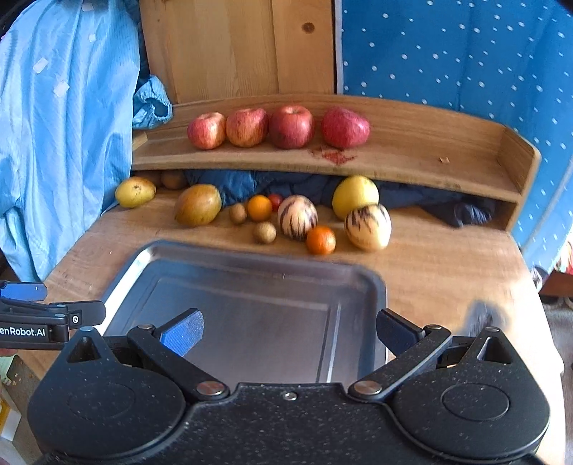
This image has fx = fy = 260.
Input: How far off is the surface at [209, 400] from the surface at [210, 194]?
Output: 311 mm
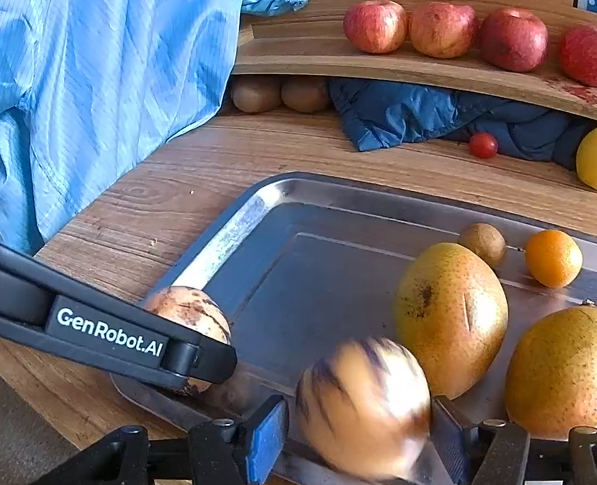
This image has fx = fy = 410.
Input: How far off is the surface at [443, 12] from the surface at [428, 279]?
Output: 284 mm
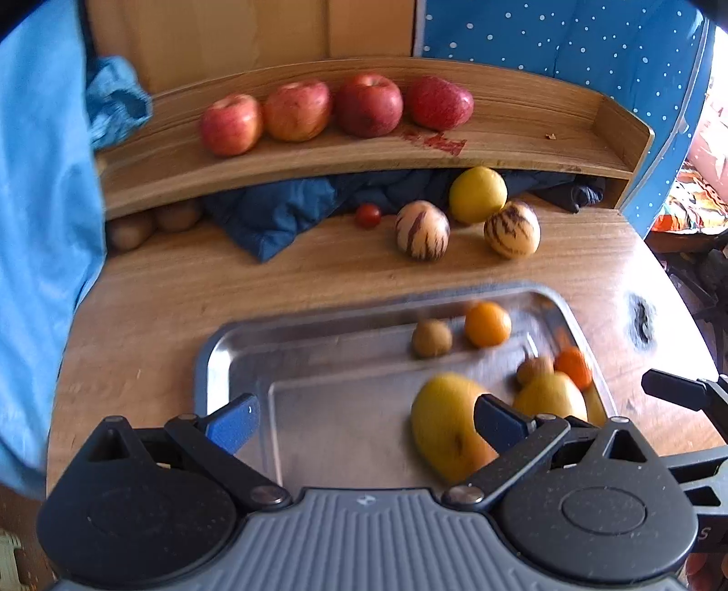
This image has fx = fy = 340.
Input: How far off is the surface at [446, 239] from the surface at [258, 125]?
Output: 202 mm
